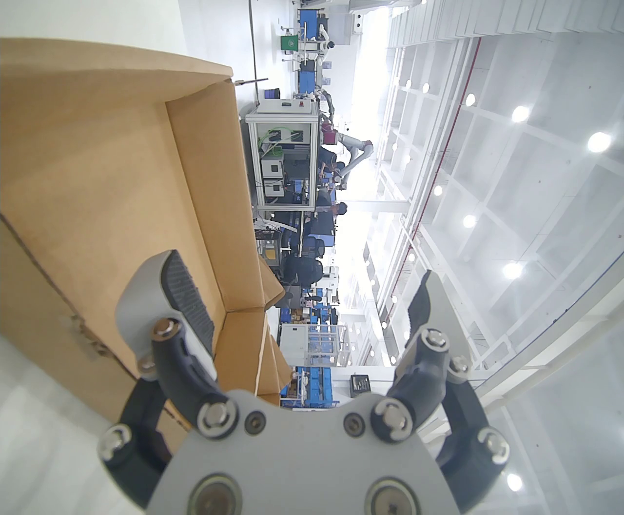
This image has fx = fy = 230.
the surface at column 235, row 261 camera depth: 32 centimeters.
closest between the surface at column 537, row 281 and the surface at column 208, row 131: The surface at column 208, row 131.
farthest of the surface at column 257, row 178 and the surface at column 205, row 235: The surface at column 257, row 178.
